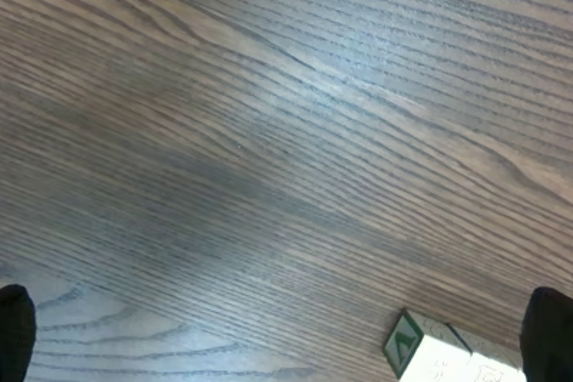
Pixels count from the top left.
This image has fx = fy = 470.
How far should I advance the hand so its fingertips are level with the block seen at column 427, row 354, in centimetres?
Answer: ~10.1 cm
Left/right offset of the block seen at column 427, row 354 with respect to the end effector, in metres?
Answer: 0.083 m to the right
